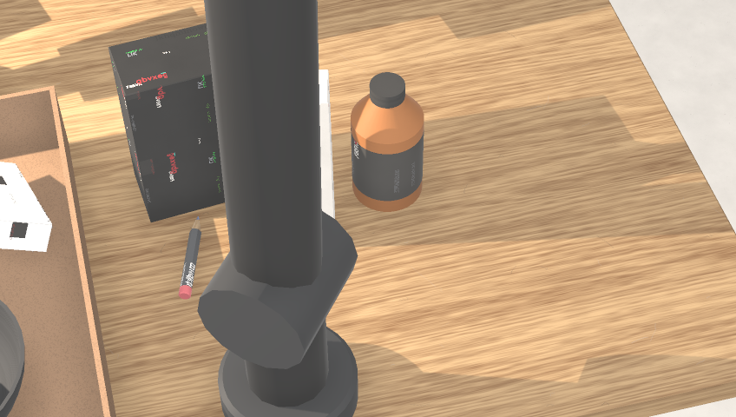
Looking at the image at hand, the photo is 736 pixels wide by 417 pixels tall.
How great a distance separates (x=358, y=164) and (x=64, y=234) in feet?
0.870

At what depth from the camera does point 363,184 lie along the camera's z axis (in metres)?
1.218

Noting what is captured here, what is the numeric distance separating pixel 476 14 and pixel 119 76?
1.408 ft

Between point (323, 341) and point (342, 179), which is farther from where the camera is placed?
point (342, 179)

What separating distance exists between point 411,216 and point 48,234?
0.316 meters

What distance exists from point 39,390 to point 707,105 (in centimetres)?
165.1

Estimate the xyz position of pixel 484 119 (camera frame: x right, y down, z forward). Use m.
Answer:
(0.110, -0.084, 1.306)

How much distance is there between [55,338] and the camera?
1145 mm

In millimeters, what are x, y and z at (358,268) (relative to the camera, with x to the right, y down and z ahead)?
(-9, 51, 1193)

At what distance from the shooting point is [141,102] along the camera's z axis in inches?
43.97

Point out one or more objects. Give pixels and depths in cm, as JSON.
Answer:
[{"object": "pencil", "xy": [190, 261], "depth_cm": 118.7}, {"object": "box", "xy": [170, 120], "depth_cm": 114.3}]

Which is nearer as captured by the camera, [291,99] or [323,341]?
[291,99]

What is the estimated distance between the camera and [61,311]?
1162 mm

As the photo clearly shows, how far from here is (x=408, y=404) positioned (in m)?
1.103

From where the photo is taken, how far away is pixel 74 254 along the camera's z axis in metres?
1.202

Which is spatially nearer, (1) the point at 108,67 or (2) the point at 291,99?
(2) the point at 291,99

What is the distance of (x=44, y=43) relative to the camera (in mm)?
1380

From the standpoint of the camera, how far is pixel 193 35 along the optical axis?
3.775 ft
